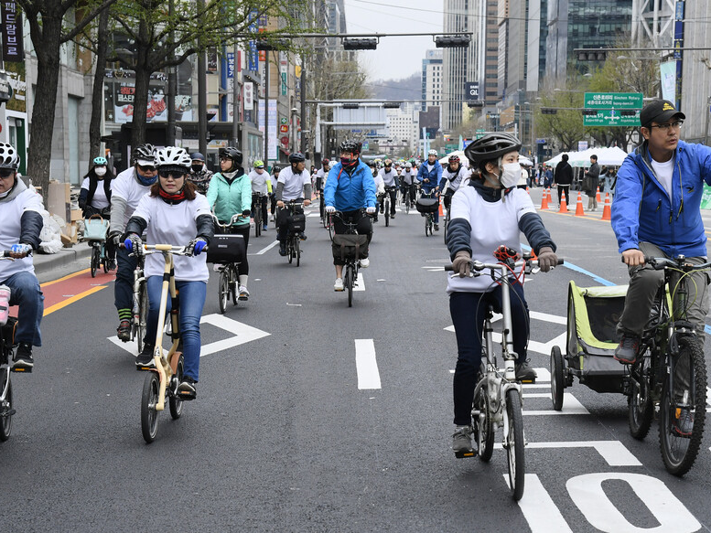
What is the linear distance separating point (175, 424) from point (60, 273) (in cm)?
1033

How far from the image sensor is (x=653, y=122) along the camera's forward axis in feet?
19.1

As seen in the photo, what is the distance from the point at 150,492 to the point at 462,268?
6.27 feet

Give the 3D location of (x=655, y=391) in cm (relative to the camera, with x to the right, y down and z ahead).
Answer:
(165, 69, 563)

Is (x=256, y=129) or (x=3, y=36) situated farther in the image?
(x=256, y=129)

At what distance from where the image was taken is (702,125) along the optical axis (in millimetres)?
75734

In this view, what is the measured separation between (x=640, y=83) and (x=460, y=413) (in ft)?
247

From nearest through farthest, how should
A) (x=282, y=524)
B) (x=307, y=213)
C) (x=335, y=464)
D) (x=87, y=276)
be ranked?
(x=282, y=524) < (x=335, y=464) < (x=87, y=276) < (x=307, y=213)

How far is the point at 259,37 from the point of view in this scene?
27535mm

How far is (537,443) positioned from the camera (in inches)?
236

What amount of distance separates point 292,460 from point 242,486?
54 centimetres

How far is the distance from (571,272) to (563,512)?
36.9 feet

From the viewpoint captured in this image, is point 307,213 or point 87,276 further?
point 307,213

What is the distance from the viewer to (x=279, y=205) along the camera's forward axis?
16.3m

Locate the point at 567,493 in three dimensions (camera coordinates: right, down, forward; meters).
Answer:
(1.04, 1.11, 5.05)

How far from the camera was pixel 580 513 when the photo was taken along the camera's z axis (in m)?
4.74

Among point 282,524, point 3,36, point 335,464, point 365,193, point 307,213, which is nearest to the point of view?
point 282,524

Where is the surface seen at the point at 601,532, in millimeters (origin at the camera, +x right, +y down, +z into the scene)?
(1070, 1157, 4470)

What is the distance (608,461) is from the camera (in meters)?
5.59

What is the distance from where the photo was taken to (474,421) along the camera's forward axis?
5.57m

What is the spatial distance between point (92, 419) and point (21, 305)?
38.8 inches

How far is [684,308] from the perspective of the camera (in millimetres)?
5485

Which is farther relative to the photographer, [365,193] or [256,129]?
[256,129]
